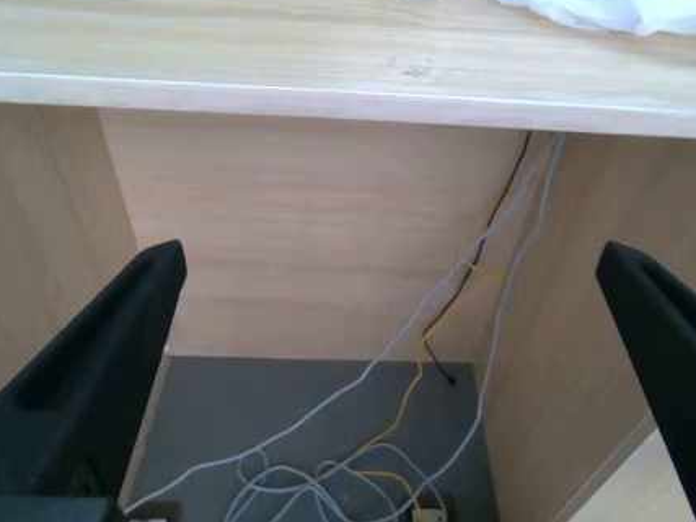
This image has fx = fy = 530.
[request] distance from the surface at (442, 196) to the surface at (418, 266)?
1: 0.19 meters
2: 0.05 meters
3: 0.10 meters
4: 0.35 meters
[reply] 1
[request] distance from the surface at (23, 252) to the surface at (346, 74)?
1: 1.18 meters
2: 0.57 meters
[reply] 2
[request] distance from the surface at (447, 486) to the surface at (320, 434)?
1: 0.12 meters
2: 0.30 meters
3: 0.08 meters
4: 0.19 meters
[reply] 2
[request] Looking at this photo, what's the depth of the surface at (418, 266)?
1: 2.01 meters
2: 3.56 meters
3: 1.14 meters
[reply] 3
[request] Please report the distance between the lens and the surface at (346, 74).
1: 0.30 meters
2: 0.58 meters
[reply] 1
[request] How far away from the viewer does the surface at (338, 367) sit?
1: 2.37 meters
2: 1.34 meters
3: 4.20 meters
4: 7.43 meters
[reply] 2
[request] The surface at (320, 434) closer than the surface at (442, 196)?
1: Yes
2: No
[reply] 2
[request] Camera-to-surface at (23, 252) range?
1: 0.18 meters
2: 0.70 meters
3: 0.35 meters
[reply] 2
